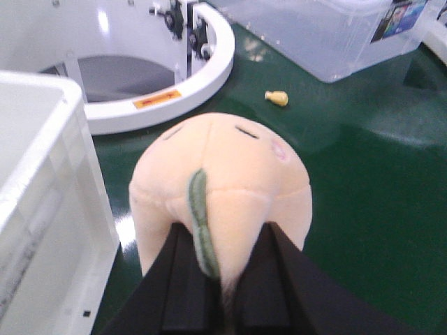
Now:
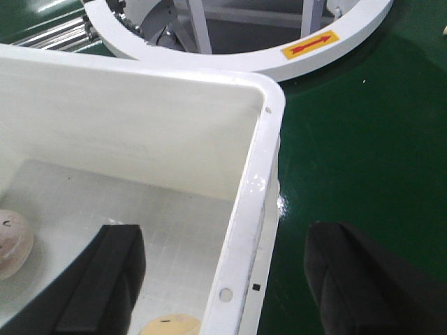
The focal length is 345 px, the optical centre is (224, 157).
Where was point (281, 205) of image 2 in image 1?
[122, 234]
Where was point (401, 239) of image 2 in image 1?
hidden
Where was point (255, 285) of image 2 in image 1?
[85, 312]
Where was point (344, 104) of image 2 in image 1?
hidden
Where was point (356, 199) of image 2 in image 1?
hidden
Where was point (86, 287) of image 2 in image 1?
on the gripper
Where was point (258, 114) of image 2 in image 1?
[66, 114]
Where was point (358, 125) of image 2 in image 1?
hidden
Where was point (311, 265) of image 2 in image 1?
on the gripper
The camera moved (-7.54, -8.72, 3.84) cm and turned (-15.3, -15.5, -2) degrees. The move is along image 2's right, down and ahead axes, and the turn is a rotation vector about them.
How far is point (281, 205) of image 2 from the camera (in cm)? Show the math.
Match in image 1: (122, 234)
Lens distortion: small
With the camera's turn undone = (122, 234) rotated by (15.3, 15.5, 2) degrees = (219, 137)
Shift in y = 137 − 205 = -68 px
Pixels from centre = 137 − 157 = -20 px
Depth = (focal length × move down − pixels from centre × move ahead) ÷ shift = (345 × (-8.72) − (-20) × 3.84) ÷ (-68) = (-3008.4 − (-76.8)) ÷ (-68) = -2931.6 ÷ (-68) = 43.1 cm
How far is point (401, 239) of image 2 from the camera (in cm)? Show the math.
Match in image 1: hidden, so can't triangulate
Depth by eye ≈ 39.2 cm
